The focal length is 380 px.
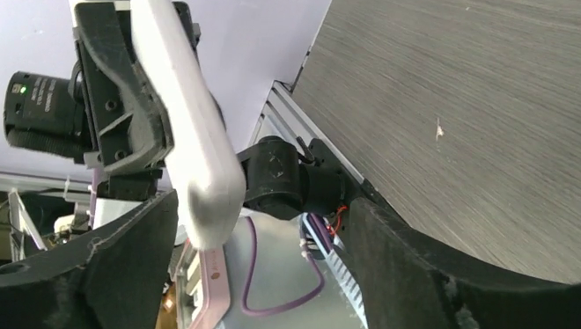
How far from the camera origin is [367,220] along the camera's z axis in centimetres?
12.6

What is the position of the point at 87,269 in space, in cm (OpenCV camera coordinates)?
(-4.2, 2.2, 7.6)

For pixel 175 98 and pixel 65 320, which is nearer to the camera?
pixel 65 320

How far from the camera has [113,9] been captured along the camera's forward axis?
0.21 meters

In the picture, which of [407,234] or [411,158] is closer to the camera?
[407,234]

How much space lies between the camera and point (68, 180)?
26.91 inches

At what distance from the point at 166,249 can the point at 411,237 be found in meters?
0.08

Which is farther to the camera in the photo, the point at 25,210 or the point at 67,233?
the point at 67,233

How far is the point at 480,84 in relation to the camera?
1.209 feet

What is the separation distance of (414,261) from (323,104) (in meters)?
0.52

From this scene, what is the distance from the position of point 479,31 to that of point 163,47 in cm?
33.2

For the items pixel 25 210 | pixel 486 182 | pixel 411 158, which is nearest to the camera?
pixel 486 182

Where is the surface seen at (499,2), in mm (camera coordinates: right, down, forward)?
(196, -152, 364)

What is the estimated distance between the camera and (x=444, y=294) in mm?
73

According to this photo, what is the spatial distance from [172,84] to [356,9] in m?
0.47

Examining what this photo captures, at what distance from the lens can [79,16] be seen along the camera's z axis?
20.5 cm

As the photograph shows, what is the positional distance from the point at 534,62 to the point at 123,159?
333 millimetres

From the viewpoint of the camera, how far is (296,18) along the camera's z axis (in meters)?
0.69

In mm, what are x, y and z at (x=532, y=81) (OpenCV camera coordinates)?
(203, -70, 328)

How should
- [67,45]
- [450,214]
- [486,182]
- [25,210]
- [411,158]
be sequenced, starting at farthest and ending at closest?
[25,210], [67,45], [411,158], [450,214], [486,182]

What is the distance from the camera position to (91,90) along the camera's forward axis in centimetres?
20.9

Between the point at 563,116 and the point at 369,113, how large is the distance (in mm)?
226

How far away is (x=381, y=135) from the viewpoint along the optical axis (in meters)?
0.47
